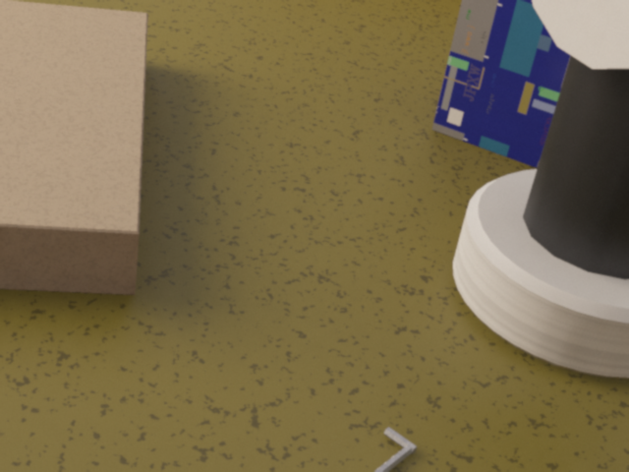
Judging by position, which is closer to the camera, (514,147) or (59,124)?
(59,124)

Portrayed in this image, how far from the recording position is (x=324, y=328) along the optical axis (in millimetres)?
429

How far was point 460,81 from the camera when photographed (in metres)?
0.566

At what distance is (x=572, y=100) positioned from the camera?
1.341ft

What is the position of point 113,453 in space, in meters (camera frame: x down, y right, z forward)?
(0.073, -0.067, 0.357)

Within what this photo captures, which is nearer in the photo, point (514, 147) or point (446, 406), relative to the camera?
point (446, 406)

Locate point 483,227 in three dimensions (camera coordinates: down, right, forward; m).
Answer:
(-0.003, 0.070, 0.443)

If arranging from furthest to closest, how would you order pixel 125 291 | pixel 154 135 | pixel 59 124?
1. pixel 154 135
2. pixel 59 124
3. pixel 125 291

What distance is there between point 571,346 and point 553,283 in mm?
26

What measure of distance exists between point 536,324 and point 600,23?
0.398 ft

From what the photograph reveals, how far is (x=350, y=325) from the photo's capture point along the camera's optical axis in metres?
0.433

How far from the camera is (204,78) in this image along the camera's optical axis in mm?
601

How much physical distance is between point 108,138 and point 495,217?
0.172 metres

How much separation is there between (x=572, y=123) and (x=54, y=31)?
279mm

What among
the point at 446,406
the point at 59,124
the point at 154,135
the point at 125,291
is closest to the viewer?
the point at 446,406

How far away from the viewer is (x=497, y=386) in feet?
1.359

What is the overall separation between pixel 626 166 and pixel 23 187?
0.771ft

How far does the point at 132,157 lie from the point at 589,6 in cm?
19.9

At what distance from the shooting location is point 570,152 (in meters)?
0.414

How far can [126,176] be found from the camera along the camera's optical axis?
44.3cm

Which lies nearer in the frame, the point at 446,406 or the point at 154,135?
the point at 446,406

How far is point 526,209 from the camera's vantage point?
45.1 centimetres

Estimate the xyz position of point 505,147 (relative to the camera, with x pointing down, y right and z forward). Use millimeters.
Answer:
(-48, 102, 571)
